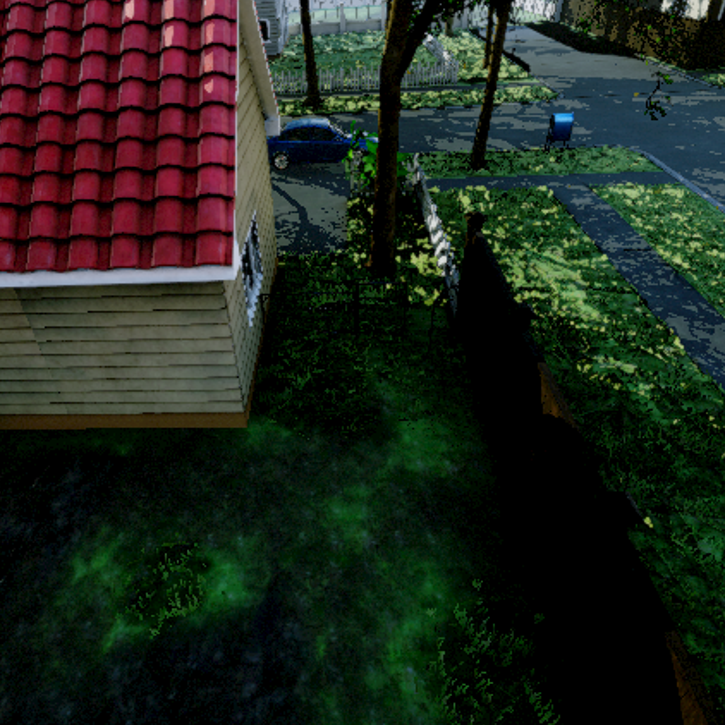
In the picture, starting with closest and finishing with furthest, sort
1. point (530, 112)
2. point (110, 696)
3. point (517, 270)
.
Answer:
point (110, 696) → point (517, 270) → point (530, 112)

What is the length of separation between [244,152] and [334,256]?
15.0 feet

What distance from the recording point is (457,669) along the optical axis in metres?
6.09

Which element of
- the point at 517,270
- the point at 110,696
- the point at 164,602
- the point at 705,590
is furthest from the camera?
the point at 517,270

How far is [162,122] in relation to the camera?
6856 millimetres

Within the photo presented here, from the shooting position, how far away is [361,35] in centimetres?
4527

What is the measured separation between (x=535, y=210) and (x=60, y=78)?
41.9 ft

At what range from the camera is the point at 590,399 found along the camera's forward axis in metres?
9.81

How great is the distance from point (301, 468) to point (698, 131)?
21962 millimetres

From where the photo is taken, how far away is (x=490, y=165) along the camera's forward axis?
64.1ft

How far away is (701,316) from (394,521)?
27.3 ft

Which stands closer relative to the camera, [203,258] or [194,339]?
[203,258]

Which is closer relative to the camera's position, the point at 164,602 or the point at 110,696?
the point at 110,696

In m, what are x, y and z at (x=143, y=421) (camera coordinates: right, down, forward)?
(-3.75, 1.00, 8.93)

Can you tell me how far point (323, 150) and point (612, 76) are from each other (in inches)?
761

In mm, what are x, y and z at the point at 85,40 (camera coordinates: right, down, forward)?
(-3769, -4357, 7019)

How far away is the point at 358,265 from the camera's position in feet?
45.1

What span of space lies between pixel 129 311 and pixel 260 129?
5533 mm

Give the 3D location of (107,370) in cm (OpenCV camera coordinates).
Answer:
(-404, 12, 822)

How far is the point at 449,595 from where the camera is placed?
6758 mm

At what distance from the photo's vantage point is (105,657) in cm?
605

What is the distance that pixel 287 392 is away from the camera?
31.6 feet

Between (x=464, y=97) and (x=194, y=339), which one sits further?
(x=464, y=97)
